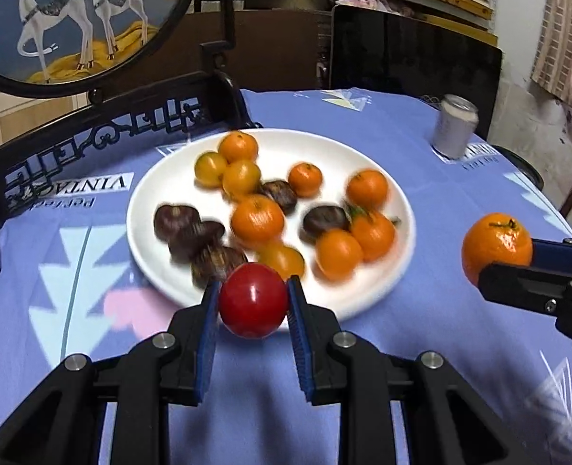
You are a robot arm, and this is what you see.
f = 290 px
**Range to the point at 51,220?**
Close to 24.8 centimeters.

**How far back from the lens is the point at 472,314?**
Around 21.6 centimeters.

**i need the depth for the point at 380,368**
The depth is 7.0 centimeters.

